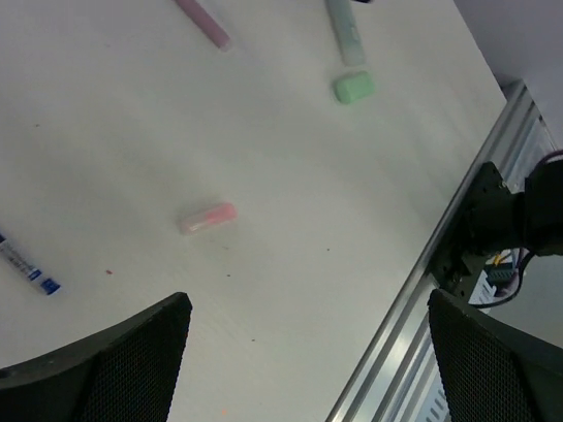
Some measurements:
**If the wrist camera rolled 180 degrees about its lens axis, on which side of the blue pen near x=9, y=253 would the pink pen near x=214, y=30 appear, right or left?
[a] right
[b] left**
b

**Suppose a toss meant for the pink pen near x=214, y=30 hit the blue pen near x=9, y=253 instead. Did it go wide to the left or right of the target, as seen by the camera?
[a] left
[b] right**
a

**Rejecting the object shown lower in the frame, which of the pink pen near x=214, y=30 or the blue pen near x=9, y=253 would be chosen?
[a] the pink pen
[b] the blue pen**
a

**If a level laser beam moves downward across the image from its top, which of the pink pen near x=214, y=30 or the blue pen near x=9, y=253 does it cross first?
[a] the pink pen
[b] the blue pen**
a

